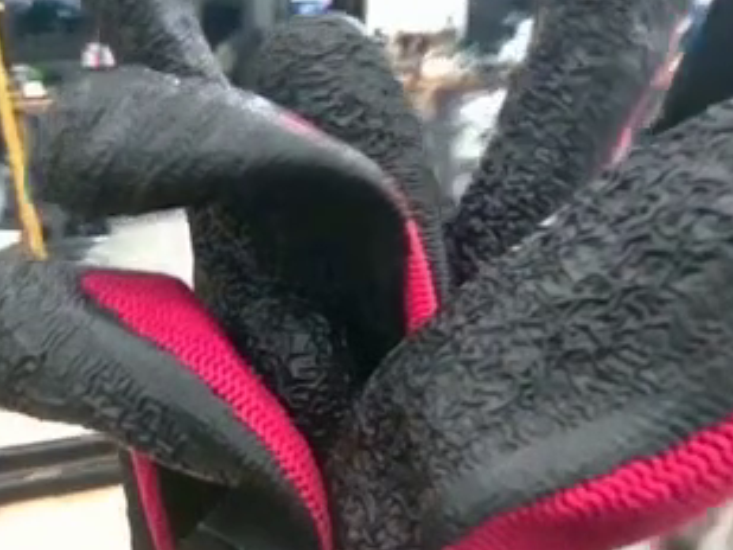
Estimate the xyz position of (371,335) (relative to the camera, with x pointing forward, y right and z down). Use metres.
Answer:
(0.090, 0.000, 0.007)

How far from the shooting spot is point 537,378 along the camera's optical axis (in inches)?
2.79

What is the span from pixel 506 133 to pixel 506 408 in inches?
1.93

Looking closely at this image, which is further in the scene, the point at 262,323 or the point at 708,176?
the point at 262,323

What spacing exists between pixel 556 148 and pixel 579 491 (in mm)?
52

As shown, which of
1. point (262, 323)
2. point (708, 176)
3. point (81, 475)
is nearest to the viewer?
point (708, 176)

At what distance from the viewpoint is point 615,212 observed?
7.1 centimetres

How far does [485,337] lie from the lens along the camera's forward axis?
7.5 cm

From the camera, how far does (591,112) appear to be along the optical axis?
0.10 meters

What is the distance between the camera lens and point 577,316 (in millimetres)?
70

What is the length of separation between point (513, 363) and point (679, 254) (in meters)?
0.02

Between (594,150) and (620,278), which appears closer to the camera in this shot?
(620,278)

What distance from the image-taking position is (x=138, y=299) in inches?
3.05

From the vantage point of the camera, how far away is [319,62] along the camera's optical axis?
0.307 ft

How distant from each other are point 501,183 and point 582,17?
0.078ft

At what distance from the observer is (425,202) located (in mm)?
92

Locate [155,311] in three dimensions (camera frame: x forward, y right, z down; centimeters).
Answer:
(7.8, -2.2, 0.4)

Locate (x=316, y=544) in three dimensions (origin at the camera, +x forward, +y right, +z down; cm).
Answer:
(7.8, -0.5, 2.8)

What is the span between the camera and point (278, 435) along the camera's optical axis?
79 mm

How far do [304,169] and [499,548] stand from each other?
0.133ft

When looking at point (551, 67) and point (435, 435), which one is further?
point (551, 67)

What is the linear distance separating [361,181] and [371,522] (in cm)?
3.6

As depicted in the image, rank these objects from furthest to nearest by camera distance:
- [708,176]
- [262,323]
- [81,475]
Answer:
[81,475] > [262,323] > [708,176]
